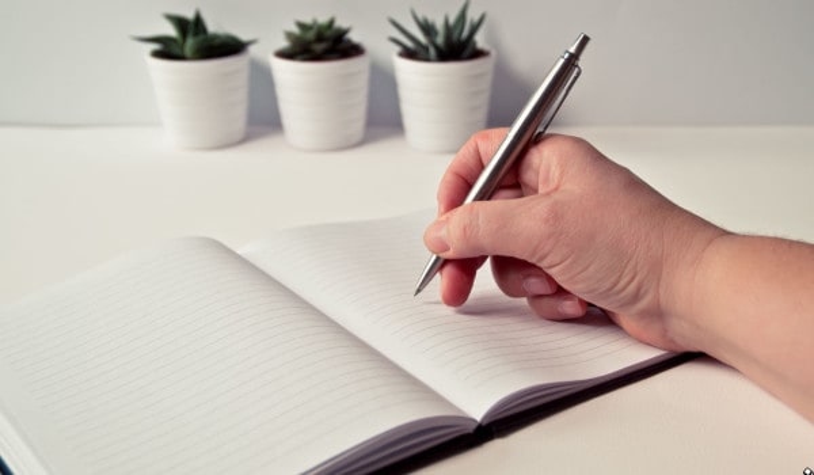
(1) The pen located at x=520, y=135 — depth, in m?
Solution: 0.622 m.
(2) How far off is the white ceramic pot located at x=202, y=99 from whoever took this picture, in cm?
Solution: 89.4 cm.
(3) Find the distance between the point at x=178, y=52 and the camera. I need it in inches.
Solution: 35.4 in.
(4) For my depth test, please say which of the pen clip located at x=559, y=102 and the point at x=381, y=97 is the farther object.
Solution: The point at x=381, y=97.
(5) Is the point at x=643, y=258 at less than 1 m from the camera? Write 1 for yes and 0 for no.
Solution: 1
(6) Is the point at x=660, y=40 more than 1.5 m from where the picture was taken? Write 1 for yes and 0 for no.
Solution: 0
